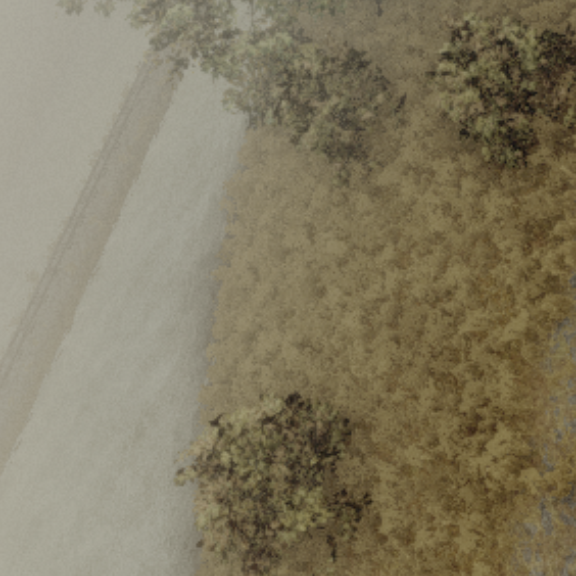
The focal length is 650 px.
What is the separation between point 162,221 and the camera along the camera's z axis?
27023 millimetres

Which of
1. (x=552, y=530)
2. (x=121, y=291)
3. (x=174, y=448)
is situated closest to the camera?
(x=552, y=530)

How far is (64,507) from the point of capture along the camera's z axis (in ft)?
77.3

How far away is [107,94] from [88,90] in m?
6.57

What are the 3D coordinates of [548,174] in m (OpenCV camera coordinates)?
(4.86, -2.18, 12.08)

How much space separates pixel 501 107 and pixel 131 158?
23713mm

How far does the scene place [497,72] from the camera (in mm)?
11092

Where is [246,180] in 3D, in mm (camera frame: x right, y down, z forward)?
(-1384, -3610, 21058)

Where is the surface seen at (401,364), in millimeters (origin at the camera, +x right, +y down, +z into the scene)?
(2227, 1406, 13297)

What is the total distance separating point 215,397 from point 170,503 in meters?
3.33

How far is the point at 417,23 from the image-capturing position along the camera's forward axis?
56.4 feet

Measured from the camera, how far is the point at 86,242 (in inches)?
1255

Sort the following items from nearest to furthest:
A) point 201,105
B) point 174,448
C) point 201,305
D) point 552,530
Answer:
point 552,530 → point 174,448 → point 201,305 → point 201,105

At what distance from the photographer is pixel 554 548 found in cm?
985

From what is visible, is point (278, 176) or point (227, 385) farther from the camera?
point (278, 176)

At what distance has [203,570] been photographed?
50.2 feet

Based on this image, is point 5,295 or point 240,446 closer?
point 240,446

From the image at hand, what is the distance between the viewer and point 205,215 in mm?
23885

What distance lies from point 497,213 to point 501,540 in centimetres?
578

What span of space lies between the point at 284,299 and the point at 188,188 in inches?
427

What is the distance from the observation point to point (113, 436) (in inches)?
895
